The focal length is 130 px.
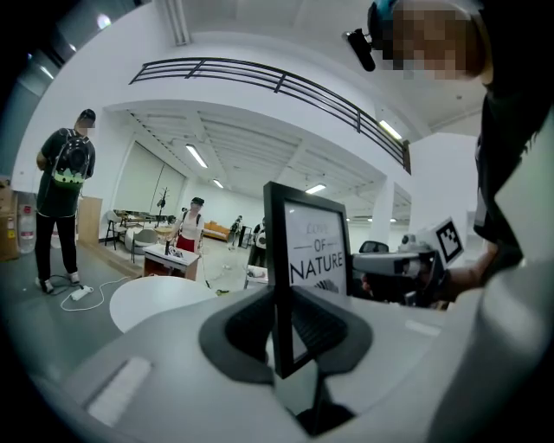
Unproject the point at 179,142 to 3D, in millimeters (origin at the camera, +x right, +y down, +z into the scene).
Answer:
(-2718, -2127, 2649)

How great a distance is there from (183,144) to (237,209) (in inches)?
125.20

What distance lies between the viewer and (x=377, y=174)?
1878 millimetres

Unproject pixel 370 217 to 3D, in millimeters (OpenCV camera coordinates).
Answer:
(3478, -156, 4492)

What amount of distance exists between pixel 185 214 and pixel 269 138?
191.0cm

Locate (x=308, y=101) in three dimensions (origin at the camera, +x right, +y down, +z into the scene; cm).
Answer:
(44.2, -194.8, 164.8)

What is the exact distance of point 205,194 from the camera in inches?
200.94

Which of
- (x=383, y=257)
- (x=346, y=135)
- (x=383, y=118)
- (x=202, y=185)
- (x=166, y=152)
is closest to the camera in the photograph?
(x=383, y=257)

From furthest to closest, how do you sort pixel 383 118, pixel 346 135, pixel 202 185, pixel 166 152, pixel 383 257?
pixel 202 185
pixel 166 152
pixel 383 118
pixel 346 135
pixel 383 257

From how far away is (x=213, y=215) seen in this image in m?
5.202

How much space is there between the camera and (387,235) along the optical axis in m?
1.805

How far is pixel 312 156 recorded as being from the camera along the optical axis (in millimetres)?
2422

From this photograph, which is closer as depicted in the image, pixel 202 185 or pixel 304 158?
pixel 304 158

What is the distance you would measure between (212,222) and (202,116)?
13.965 feet

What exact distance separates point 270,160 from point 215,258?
3.145 meters

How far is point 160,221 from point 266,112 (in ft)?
17.321

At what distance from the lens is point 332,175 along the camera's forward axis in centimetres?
297.9

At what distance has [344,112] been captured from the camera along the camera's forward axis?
179.1 centimetres

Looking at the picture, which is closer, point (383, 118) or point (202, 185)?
point (383, 118)

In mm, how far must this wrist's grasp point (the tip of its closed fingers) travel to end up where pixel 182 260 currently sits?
1655

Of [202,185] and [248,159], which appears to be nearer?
[248,159]

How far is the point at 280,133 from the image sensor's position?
1955mm

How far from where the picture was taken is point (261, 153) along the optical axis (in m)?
2.739

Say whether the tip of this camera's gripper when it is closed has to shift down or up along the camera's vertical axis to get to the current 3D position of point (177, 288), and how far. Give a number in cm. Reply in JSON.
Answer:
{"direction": "down", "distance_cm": 31.4}

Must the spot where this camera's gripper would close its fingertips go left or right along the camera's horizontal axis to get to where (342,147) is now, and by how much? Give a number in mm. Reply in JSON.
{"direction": "right", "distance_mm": 845}

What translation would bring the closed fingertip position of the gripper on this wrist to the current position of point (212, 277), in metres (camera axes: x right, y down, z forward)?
(-1.486, 1.149, 2.385)

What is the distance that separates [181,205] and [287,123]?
567.1 cm
